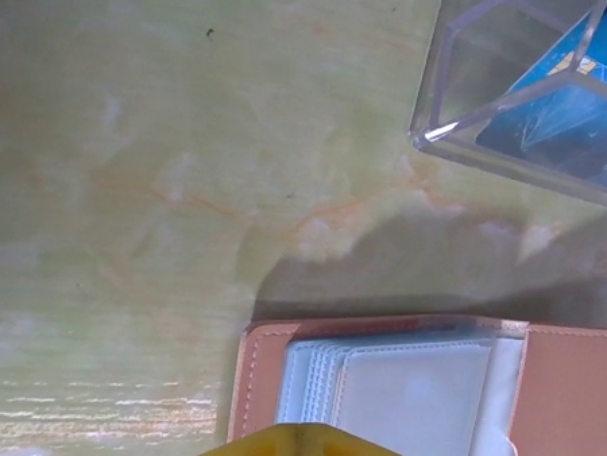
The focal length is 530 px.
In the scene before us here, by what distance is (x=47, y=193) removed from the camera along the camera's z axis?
11.2cm

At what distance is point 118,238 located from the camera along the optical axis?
12.1 centimetres

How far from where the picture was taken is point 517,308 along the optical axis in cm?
18.8

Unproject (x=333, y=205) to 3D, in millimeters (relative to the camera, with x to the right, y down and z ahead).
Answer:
(8, -6, 146)

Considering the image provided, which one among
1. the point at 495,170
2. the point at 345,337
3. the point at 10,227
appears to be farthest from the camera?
the point at 495,170

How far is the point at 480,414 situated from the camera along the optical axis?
171 millimetres

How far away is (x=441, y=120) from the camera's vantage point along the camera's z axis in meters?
0.157

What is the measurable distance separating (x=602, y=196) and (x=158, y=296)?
16.5 cm

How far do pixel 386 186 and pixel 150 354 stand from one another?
0.258 ft

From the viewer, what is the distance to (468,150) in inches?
6.47

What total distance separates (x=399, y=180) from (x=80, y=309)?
92 millimetres

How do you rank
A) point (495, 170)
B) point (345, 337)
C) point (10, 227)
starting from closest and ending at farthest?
point (10, 227)
point (345, 337)
point (495, 170)

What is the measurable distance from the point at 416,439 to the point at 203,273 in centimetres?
8.3

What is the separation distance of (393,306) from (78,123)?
4.00 inches

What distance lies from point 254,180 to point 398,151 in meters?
0.044

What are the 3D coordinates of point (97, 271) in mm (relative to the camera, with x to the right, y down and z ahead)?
(-47, 10, 120)

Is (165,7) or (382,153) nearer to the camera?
(165,7)

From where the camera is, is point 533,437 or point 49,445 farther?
point 533,437

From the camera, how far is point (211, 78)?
124mm

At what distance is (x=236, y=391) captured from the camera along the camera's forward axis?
137 mm

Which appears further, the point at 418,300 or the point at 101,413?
the point at 418,300

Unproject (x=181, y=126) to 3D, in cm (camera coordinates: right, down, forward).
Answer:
(-2.8, -2.3, 12.3)

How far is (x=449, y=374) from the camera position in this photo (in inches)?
6.23
